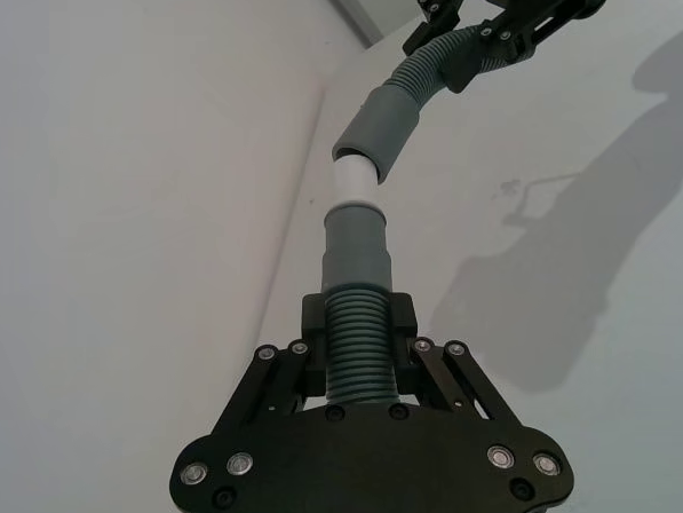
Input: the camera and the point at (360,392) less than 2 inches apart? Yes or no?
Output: no
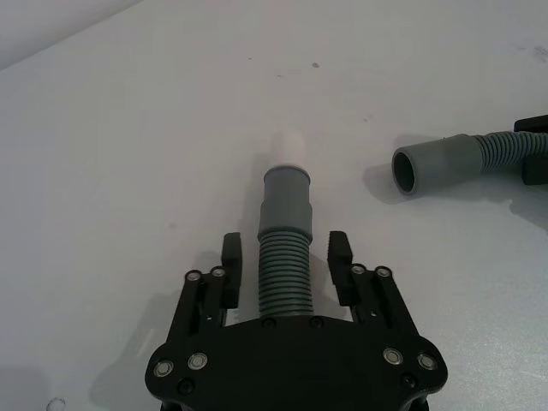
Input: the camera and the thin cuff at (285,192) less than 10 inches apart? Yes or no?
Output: yes
